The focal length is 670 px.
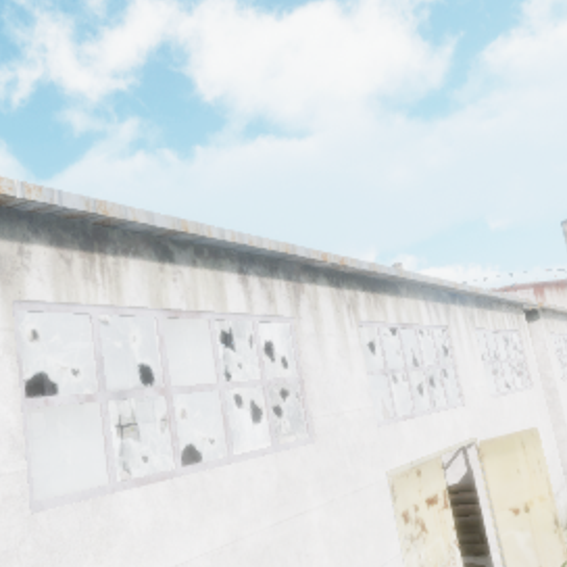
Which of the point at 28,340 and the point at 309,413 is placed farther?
the point at 28,340

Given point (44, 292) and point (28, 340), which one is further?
point (28, 340)

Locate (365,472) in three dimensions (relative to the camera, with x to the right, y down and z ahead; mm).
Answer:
(1436, 3423, 12136)

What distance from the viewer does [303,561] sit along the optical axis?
32.2 ft

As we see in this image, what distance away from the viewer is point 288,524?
9.72 metres

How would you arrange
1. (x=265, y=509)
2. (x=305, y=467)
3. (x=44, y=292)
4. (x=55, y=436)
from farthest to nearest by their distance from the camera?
1. (x=55, y=436)
2. (x=305, y=467)
3. (x=265, y=509)
4. (x=44, y=292)

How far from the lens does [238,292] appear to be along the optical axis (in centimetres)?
1007

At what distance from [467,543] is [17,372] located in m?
19.1

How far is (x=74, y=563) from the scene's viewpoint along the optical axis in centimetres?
648

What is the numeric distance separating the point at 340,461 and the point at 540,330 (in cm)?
1949

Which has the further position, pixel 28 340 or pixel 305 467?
pixel 28 340

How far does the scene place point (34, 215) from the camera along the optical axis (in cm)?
709

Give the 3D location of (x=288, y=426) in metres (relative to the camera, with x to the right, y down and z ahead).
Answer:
(0.13, 6.70, 31.08)

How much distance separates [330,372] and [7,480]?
676 cm

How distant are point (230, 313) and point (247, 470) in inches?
88.3

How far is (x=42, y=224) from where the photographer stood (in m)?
7.16

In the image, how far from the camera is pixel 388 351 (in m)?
28.8

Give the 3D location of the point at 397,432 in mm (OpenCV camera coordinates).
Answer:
(2247, 3048, 13688)

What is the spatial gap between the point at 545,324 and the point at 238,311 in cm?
2246

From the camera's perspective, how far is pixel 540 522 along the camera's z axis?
1824 centimetres

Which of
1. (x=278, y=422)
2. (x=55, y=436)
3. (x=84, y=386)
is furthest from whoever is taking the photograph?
(x=278, y=422)

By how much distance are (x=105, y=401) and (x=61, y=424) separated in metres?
20.6

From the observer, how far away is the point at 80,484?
2632 centimetres
